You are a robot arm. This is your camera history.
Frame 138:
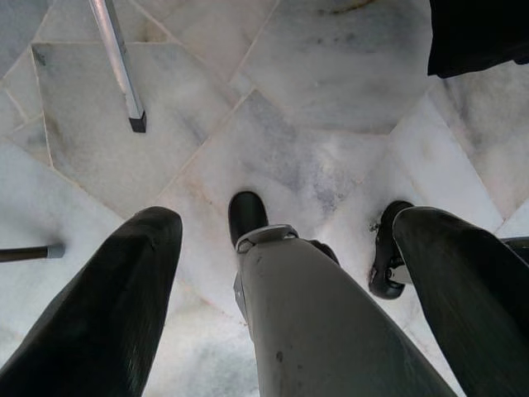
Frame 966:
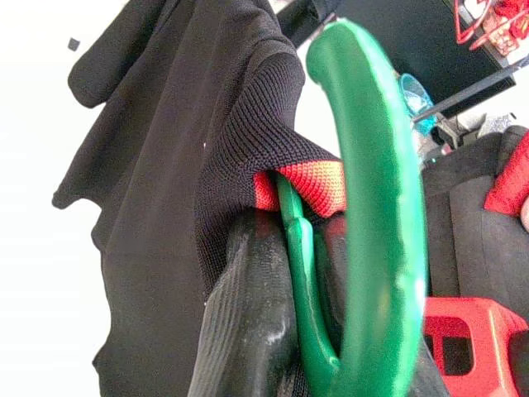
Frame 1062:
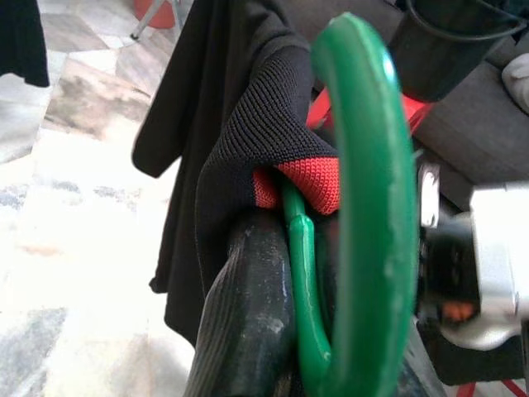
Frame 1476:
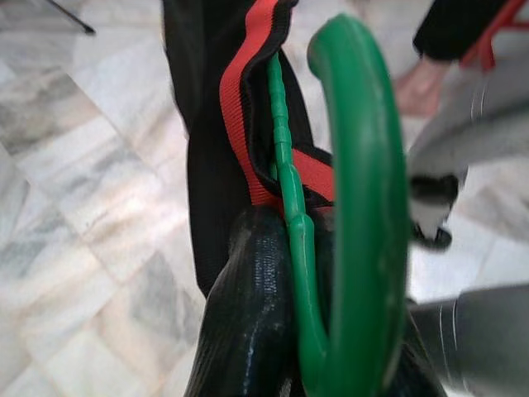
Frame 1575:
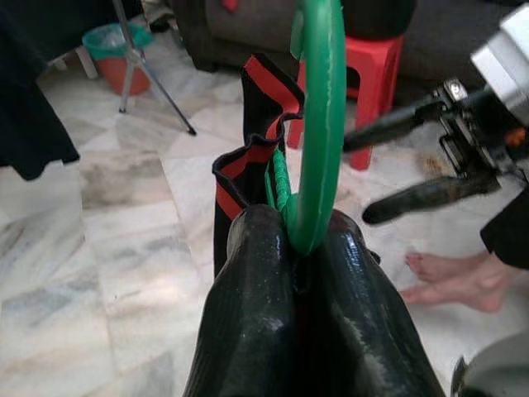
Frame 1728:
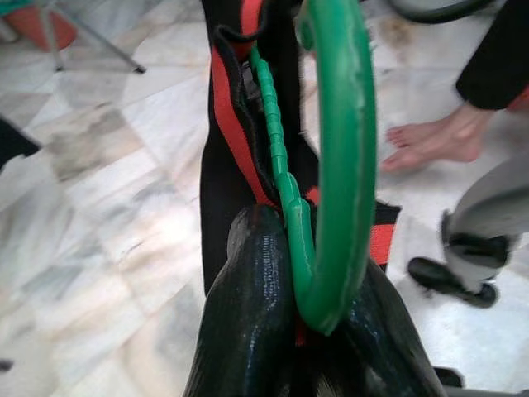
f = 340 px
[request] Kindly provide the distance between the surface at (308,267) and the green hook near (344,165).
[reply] 2.0cm
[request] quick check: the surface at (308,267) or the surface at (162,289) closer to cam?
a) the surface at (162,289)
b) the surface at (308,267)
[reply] b)
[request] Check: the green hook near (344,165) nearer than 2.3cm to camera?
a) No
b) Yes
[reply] a)
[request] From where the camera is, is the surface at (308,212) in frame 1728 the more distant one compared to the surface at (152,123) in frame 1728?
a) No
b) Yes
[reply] a)
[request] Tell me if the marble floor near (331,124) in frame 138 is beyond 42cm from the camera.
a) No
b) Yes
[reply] b)
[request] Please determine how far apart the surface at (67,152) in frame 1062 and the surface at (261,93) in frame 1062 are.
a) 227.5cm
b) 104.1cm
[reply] b)
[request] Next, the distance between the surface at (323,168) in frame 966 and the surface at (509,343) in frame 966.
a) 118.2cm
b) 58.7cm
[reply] a)
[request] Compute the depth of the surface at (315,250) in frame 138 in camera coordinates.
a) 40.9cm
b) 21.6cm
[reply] b)
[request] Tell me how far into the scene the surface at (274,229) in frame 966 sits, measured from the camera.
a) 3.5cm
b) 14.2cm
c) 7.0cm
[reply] c)
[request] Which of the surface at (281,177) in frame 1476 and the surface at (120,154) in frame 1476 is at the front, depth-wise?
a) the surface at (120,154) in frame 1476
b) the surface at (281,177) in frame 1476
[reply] b)
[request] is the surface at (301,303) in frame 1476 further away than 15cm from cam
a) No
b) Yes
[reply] a)
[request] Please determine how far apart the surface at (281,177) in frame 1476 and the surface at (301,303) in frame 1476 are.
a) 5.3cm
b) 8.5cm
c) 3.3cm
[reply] c)
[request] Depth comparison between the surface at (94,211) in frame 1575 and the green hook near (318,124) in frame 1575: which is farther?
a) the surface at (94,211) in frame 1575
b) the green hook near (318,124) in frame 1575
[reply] a)
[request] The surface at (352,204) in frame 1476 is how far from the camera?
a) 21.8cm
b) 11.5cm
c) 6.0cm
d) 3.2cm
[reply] c)
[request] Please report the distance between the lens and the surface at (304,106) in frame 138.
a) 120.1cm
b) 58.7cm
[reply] b)
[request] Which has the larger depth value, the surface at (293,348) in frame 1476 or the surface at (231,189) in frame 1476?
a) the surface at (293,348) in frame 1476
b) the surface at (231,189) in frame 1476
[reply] b)
